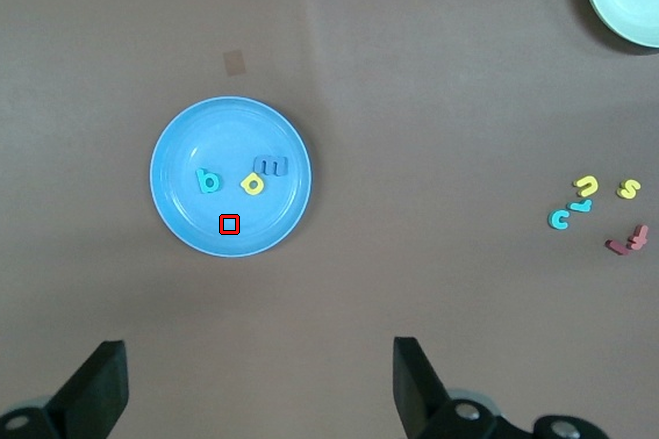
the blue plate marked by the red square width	199 mm.
